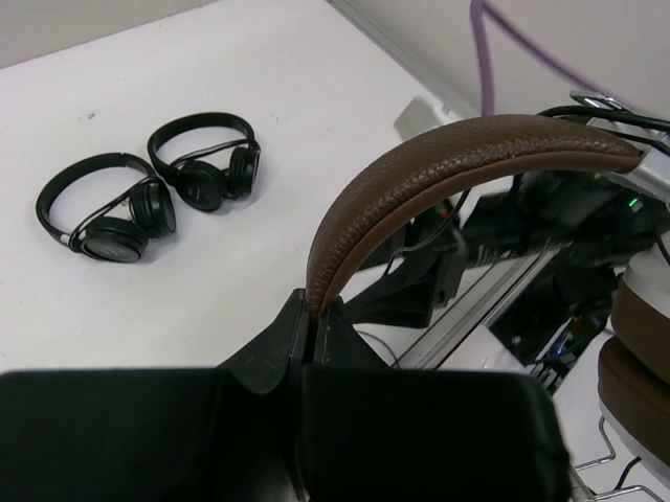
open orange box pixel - Not in view
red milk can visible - No
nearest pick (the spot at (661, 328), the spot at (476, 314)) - The spot at (661, 328)
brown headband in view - Yes
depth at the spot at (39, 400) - 33 mm
